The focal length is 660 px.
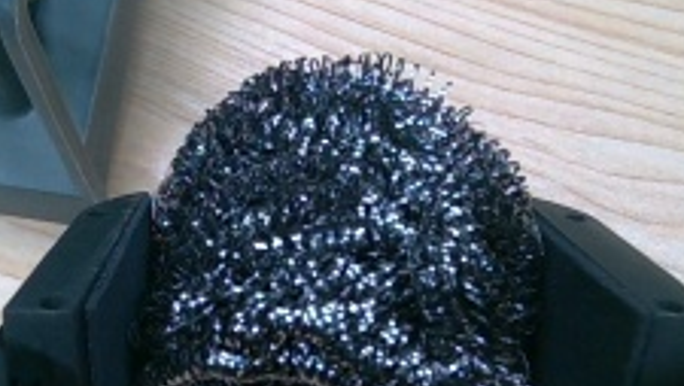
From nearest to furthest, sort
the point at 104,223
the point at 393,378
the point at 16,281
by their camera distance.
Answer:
the point at 393,378, the point at 104,223, the point at 16,281

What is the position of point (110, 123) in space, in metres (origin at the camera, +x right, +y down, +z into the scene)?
(-0.048, -0.014, 0.133)

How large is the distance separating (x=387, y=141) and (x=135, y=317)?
3.7 centimetres

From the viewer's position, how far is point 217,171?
80mm

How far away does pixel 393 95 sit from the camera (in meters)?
0.08

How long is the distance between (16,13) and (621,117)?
0.12m

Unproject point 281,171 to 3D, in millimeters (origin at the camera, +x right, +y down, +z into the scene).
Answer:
(-7, -2, 76)

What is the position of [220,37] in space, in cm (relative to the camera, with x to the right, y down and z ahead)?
(-2.9, -3.7, 15.7)

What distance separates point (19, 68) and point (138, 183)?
0.05 meters

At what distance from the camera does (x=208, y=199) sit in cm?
7.7

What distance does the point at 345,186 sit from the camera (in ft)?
0.24

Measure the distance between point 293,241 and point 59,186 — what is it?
0.07m

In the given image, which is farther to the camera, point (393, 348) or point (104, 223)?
point (104, 223)

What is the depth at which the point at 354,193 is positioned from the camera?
7.2cm

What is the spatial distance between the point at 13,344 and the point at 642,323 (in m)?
0.06

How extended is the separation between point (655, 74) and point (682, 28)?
0.02 meters

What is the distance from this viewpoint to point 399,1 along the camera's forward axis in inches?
6.49

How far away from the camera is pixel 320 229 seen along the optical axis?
0.07 meters

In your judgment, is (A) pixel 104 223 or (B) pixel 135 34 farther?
(B) pixel 135 34

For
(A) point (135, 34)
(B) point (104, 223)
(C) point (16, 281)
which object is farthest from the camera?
(A) point (135, 34)

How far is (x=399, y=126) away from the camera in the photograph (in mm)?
80

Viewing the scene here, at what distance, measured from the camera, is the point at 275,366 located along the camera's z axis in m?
0.06

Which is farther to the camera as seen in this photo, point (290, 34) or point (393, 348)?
point (290, 34)
